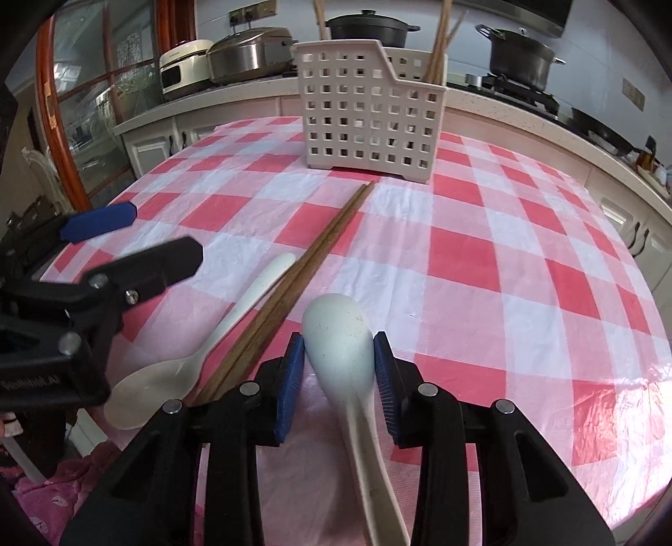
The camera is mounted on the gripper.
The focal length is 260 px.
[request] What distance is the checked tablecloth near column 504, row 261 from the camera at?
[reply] 6.9 inches
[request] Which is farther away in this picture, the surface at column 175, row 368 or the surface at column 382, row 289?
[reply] the surface at column 382, row 289
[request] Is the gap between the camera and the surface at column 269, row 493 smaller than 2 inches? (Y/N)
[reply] N
